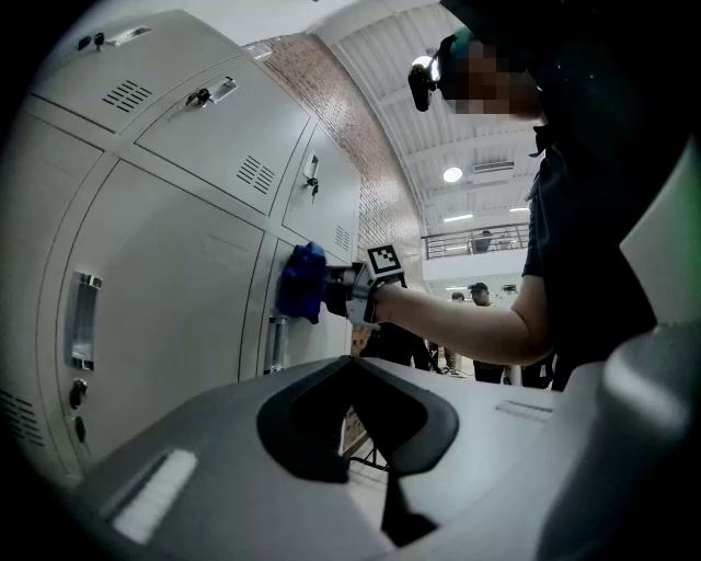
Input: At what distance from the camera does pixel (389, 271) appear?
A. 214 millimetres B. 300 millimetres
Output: B.
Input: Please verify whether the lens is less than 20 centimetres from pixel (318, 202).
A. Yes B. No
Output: B.
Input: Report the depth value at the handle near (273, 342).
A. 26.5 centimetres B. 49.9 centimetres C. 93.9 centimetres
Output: A.
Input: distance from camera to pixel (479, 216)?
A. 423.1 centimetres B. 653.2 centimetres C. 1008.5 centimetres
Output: A.
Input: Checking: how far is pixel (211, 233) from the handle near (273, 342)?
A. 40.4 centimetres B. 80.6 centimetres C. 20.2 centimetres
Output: C.
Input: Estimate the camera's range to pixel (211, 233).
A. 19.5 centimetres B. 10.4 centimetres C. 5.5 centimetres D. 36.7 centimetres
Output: A.
